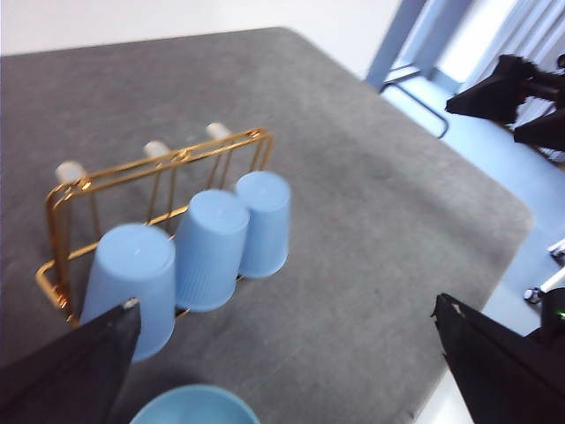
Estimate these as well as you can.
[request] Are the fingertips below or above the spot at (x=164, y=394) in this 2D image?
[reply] above
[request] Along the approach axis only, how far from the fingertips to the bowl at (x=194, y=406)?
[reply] 6.8 inches
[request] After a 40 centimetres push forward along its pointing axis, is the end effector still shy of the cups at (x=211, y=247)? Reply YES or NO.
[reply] NO
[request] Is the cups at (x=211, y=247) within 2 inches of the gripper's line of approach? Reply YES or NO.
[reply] NO
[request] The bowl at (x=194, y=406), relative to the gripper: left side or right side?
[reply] left
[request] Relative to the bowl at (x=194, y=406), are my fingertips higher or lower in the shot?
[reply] higher
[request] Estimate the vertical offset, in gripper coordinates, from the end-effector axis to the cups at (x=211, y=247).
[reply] down by 3.4 inches
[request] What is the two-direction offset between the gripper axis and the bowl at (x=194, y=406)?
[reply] left by 3.4 inches, then down by 8.6 inches
